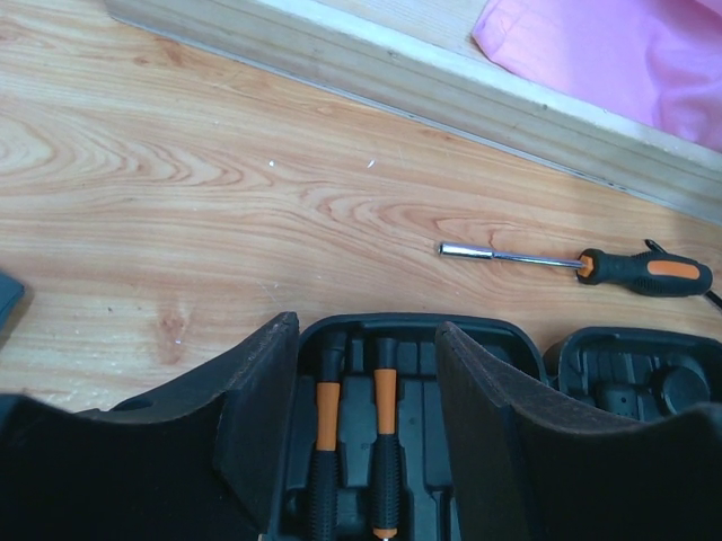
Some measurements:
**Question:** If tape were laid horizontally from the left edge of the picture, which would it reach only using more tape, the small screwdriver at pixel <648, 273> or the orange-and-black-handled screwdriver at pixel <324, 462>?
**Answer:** the small screwdriver

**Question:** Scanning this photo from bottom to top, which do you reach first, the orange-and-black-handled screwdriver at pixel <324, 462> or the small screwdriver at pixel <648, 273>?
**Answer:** the orange-and-black-handled screwdriver

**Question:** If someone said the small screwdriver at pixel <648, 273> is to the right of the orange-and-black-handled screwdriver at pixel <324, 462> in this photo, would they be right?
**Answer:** yes

